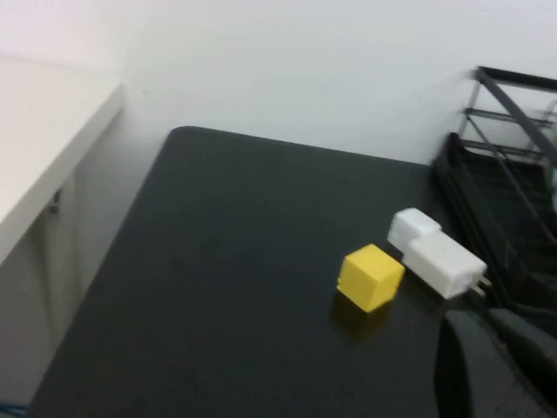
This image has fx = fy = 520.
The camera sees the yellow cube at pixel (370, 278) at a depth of 43.2 centimeters.
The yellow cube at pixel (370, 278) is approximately 5.7 centimeters in width.
